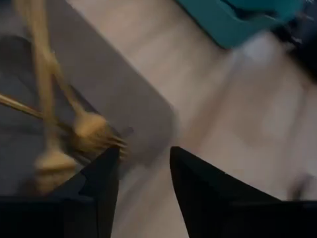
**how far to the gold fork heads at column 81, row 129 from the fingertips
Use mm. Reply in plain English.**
From the end effector fingertips to the gold fork heads at column 81, row 129 it is 82 millimetres.

